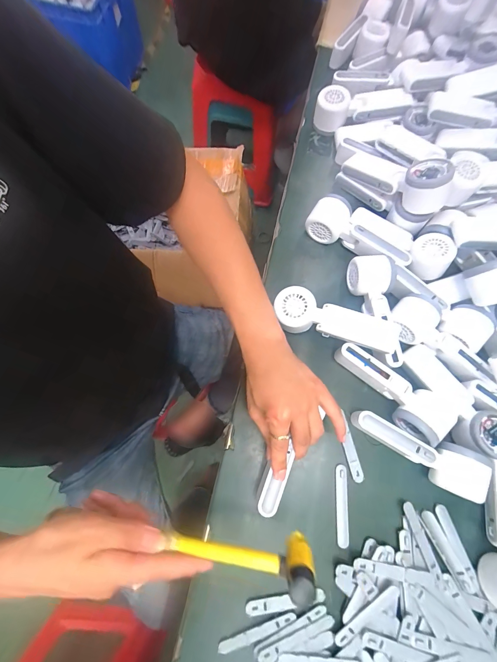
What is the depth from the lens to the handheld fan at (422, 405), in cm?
38.1
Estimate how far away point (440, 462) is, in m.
0.34
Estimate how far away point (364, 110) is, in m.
0.46
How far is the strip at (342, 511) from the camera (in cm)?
36.4
